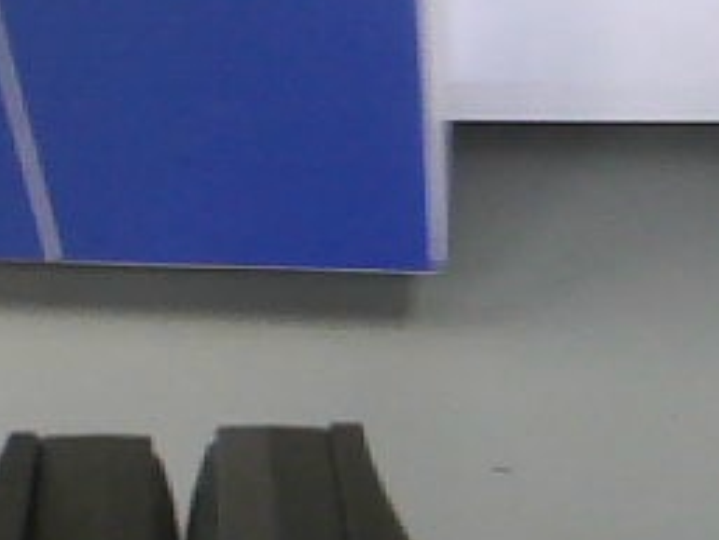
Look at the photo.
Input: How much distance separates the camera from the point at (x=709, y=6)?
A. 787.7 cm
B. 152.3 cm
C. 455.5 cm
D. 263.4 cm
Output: B
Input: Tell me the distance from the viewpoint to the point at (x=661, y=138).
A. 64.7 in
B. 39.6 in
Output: A
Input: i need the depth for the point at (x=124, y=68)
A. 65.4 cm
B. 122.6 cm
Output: B
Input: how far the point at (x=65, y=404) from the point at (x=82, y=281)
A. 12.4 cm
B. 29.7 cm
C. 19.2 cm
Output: C
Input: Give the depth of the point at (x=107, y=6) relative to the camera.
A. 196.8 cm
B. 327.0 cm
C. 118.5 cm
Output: C
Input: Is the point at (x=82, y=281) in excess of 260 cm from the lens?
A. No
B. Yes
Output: A
